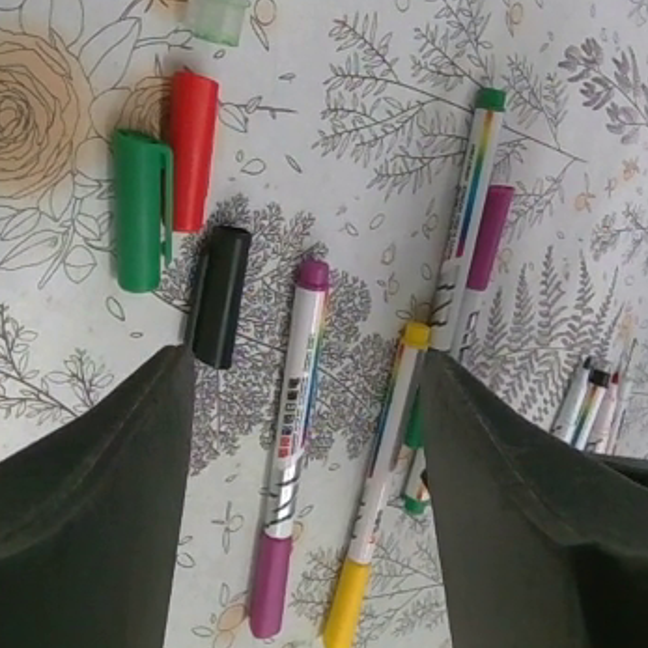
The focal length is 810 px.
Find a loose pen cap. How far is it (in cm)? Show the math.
Pixel: (140, 210)
Edges: (141, 133), (141, 292)
Span in pixels = 292 - 133 = 159 px
Real span: about 4.1 cm
Distance from the camera = focal length * real span / span in pixels = 810 * 4.1 / 159 = 20.9 cm
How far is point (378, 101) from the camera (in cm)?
26.1
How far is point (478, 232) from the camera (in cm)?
30.9
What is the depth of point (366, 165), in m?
0.267
